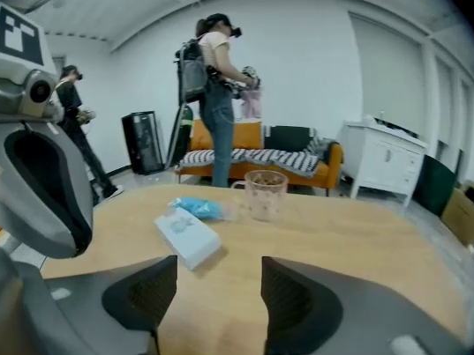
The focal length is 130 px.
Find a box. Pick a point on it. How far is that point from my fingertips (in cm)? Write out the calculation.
Where the fingertips would meet: pixel (212, 257), depth: about 10.7 cm
Box: pixel (189, 233), depth: about 21.0 cm
Forward = object depth - fingertip depth = 21.0 - 10.7 = 10.3 cm
Right of the fingertips: about -4.4 cm
Down from the fingertips: about 1.2 cm
Distance = sqrt(forward^2 + right^2 + down^2) = sqrt(10.3^2 + (-4.4)^2 + 1.2^2) = 11.3 cm
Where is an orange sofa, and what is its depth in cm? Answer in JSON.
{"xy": [321, 178], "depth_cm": 97.6}
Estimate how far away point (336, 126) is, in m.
1.201
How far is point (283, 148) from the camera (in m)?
1.445
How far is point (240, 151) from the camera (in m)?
1.335
